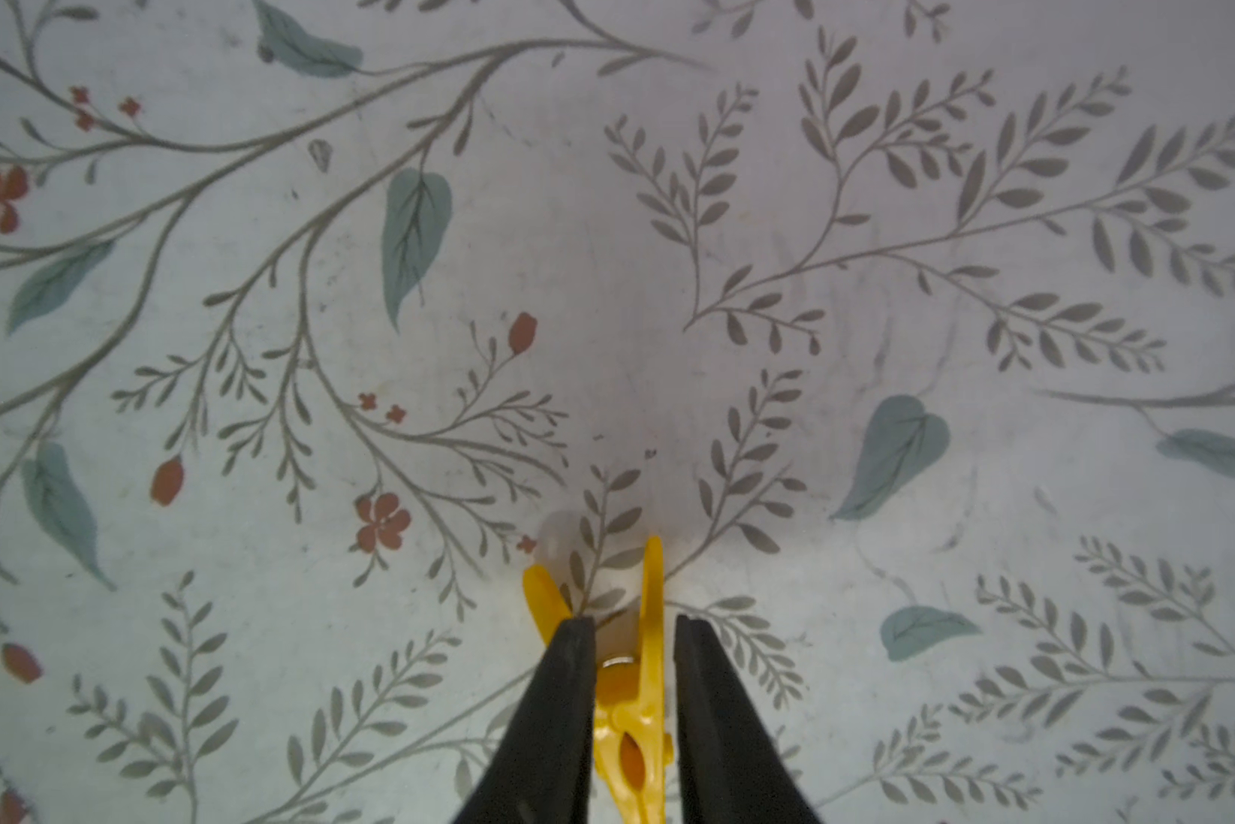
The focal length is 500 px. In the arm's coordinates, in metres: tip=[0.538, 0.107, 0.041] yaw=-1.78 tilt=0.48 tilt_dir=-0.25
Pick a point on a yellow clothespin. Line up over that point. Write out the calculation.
Yellow clothespin: pixel (631, 740)
Going straight down, the gripper lands at: (634, 624)
Gap right in the image ≈ -0.001 m
Gap up in the image ≈ -0.022 m
Image right, in the arm's axes = (cos(yaw), sin(yaw)) = (cos(-1.78), sin(-1.78)) = (-0.208, -0.978)
Image up, in the arm's axes = (-sin(yaw), cos(yaw)) = (0.978, -0.208)
Move = gap right × image right + gap up × image up = -0.001 × (-0.208, -0.978) + (-0.022) × (0.978, -0.208) = (-0.021, 0.006) m
New position = tip + move = (0.538, 0.107) + (-0.021, 0.006) = (0.517, 0.113) m
Distance to move = √((-0.021)² + 0.006²) = 0.022 m
Lined up before the move (within 0.02 m)? 0.022 ≥ 0.02, so no
